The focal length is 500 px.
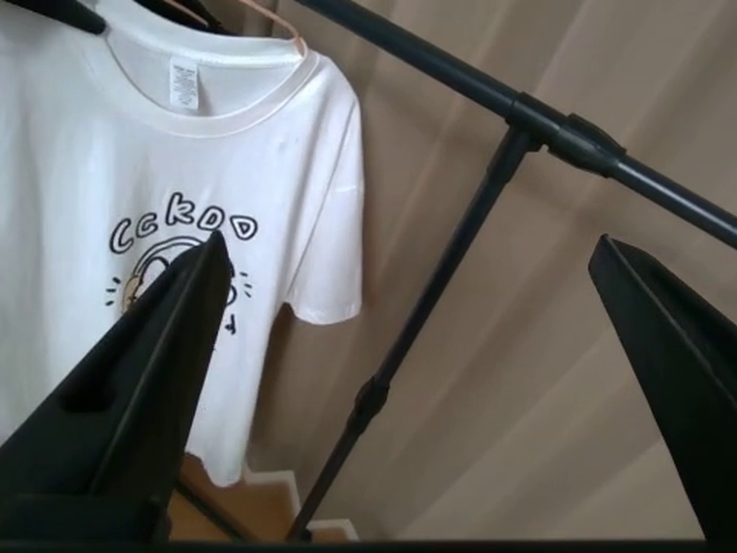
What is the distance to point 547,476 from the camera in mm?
829

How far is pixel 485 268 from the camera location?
726mm

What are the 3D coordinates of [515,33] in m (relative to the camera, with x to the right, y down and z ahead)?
(0.172, -0.284, 0.571)

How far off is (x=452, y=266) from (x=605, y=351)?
33.9 centimetres

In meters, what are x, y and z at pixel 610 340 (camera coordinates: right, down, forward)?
(0.331, 0.087, 0.666)

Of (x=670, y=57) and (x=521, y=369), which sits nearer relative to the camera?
(x=670, y=57)

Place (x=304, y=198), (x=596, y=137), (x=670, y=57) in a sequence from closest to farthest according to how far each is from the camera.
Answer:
(x=596, y=137)
(x=670, y=57)
(x=304, y=198)

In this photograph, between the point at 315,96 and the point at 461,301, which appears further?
the point at 461,301

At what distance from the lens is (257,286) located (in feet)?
2.31

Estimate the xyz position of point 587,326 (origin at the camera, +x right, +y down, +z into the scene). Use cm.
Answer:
(30.6, 7.0, 68.1)

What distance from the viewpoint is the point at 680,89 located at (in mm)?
511

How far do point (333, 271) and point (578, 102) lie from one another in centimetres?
39.5

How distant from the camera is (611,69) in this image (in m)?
0.54

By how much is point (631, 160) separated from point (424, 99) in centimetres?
35.4

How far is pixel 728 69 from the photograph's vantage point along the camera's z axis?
48.2 cm

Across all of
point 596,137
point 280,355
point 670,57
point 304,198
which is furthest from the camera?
point 280,355

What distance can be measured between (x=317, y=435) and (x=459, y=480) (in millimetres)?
367

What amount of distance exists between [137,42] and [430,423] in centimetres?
76.2

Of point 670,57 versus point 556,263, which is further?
point 556,263

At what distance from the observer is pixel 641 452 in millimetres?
716

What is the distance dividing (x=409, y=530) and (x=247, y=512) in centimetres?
39.9

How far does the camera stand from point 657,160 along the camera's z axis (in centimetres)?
54.7

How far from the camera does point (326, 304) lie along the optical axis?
76.3 cm
